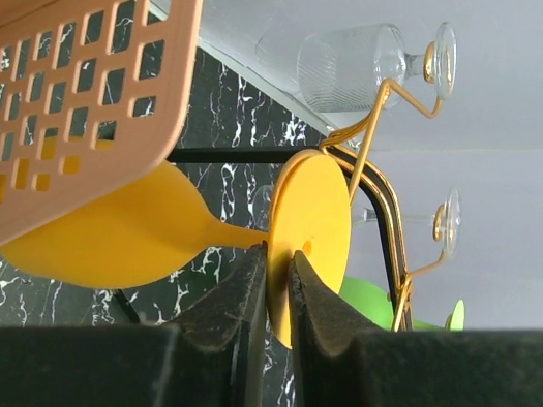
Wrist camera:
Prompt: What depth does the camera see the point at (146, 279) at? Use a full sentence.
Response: The distance from the camera to the point at (146, 279) is 7.5 in.

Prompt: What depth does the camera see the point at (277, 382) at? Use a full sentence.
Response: The distance from the camera to the point at (277, 382) is 26.5 in.

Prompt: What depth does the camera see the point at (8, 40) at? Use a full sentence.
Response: The distance from the camera to the point at (8, 40) is 8.2 in.

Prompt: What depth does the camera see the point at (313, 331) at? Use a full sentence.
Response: The distance from the camera to the point at (313, 331) is 2.8 in.

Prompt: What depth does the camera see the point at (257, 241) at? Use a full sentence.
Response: The distance from the camera to the point at (257, 241) is 6.3 in.

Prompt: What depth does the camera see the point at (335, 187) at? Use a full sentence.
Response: The distance from the camera to the point at (335, 187) is 6.6 in.

